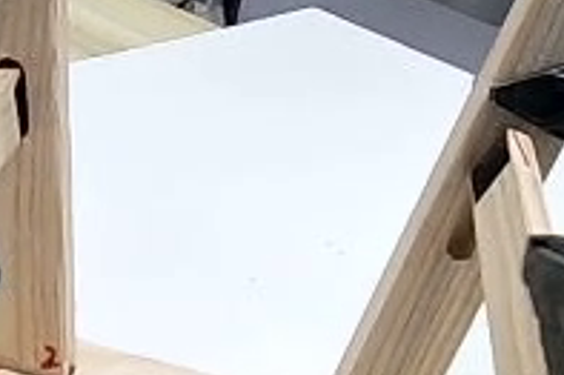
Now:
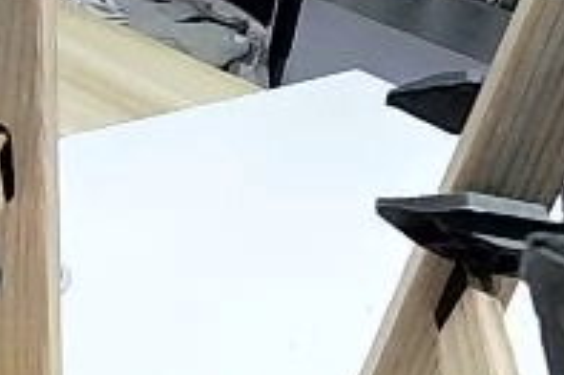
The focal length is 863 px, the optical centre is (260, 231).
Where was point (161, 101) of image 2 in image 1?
[116, 39]
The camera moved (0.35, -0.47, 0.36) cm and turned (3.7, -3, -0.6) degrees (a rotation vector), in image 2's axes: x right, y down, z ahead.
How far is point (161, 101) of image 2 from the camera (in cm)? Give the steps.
In image 1: (116, 39)
Lens distortion: small
Corrected for the turn = (116, 39) rotated by (-3.7, 3, 0.6) degrees = (165, 97)
Shift in x = 165 - 161 = 4 px, too small to triangulate
Depth by eye ≈ 78.4 cm
